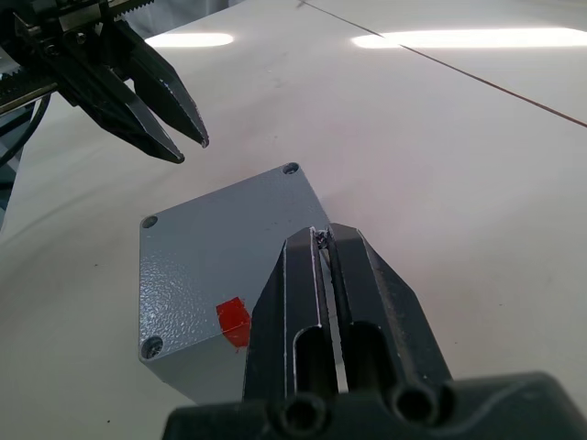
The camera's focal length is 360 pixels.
1. Depth-wise, which is further back, point (523, 89) or point (363, 26)? Reply in plain English.
Of point (523, 89) and point (363, 26), the one with the larger depth is point (363, 26).
2. Looking at this photo, is point (343, 43) farther from the camera than point (503, 367)?
Yes.
3. For this image, determine the depth of point (242, 291). Reply in plain English.
The distance from the camera to point (242, 291) is 4.5 inches.
4. need distance point (343, 43) to point (503, 367)
Reply in plain English.
The 3D distance between point (343, 43) and point (503, 367) comes to 13.2 inches.
